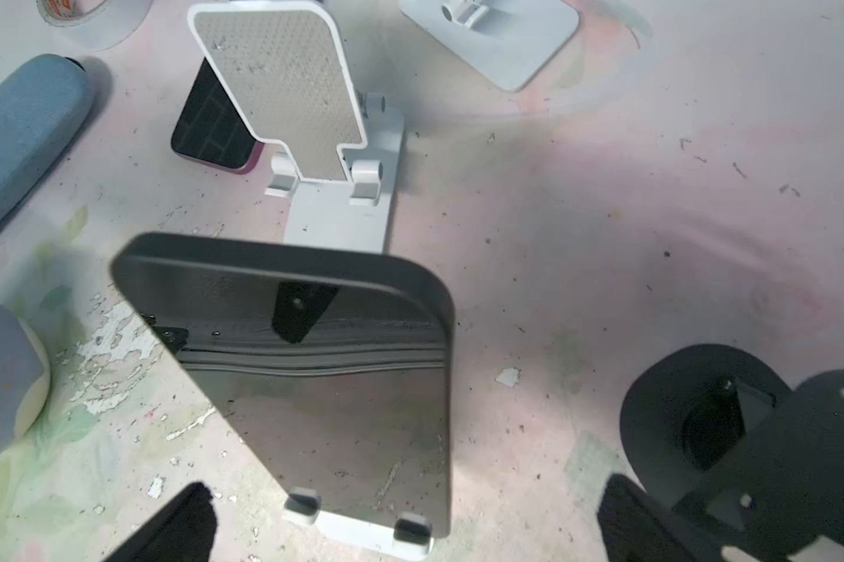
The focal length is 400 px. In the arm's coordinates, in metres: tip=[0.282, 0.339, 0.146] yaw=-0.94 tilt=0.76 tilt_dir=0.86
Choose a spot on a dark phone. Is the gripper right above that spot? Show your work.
Dark phone: at (213, 138)
Spot straight below the gripper: (447, 436)
Offset right in the picture ≈ -0.160 m
Offset up in the picture ≈ 0.188 m
Picture right, in the arm's axes = (cos(yaw), sin(yaw)) = (cos(-0.94), sin(-0.94)) = (0.590, -0.808)
Picture up, in the arm's axes = (-sin(yaw), cos(yaw)) = (0.808, 0.590)
Move = offset right × picture right + offset up × picture up = -0.160 × (0.590, -0.808) + 0.188 × (0.808, 0.590) = (0.058, 0.240) m
Goal = tip + move = (0.282, 0.339) + (0.058, 0.240) = (0.340, 0.579) m
Distance to move = √(0.058² + 0.240²) = 0.247 m
Lined up (within 0.02 m)? 0.247 ≥ 0.02, so no
